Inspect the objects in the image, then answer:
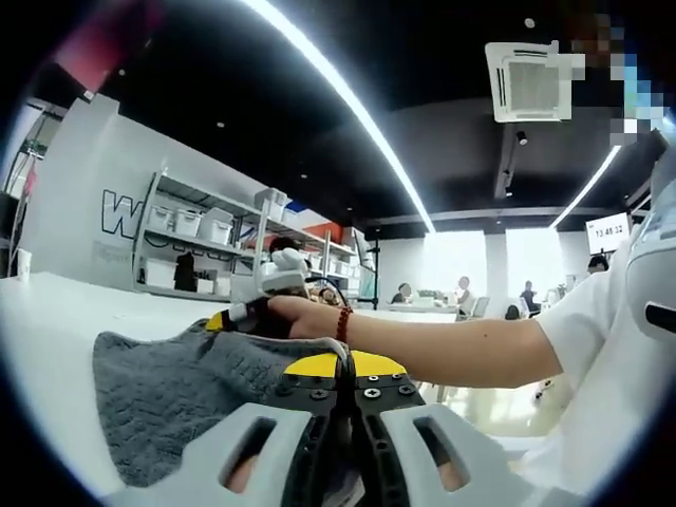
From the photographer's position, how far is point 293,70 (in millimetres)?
1629

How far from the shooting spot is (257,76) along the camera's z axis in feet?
5.349
